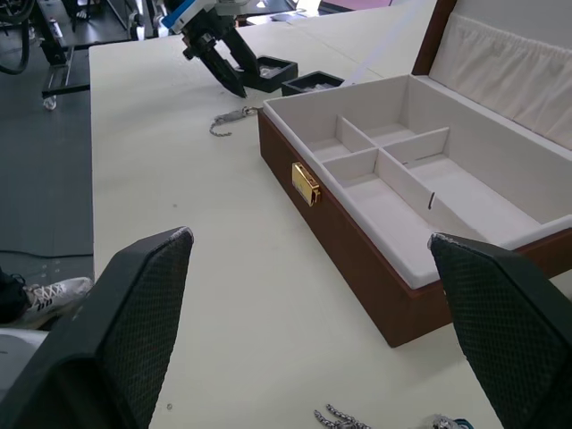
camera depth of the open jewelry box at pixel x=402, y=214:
10.5in
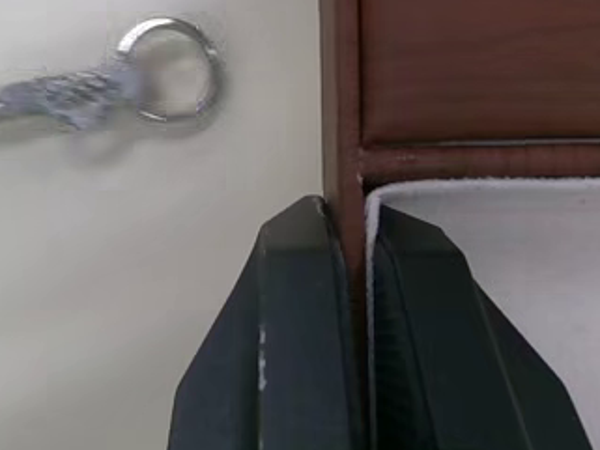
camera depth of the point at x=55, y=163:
5.9in
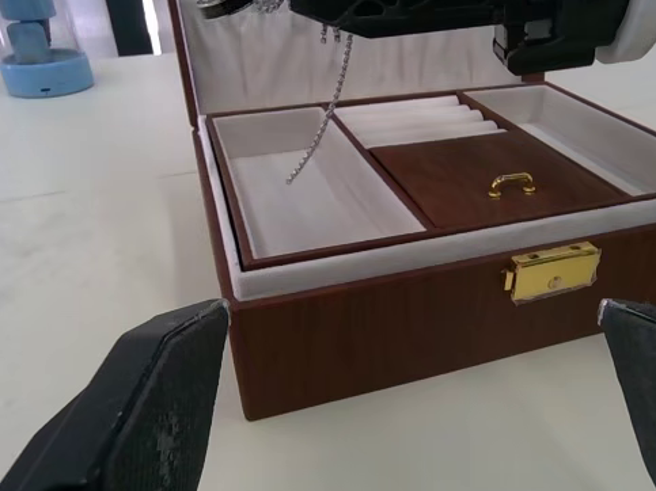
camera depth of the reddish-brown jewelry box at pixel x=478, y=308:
7.5in
